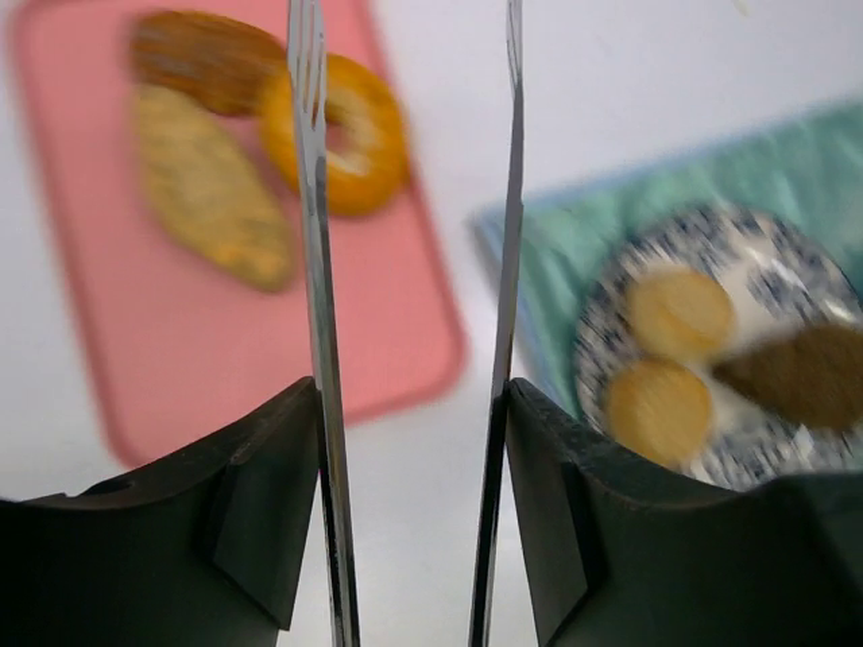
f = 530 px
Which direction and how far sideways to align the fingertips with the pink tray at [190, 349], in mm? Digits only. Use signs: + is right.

-141

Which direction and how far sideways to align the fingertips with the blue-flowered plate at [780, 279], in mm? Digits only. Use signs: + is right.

+246

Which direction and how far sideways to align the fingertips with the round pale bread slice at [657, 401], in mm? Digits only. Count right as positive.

+136

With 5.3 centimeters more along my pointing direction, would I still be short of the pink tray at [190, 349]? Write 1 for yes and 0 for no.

1

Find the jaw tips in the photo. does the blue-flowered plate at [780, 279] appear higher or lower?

higher

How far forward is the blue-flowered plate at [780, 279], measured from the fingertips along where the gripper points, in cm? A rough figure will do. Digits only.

17

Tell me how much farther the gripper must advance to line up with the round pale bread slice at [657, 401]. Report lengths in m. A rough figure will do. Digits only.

0.08

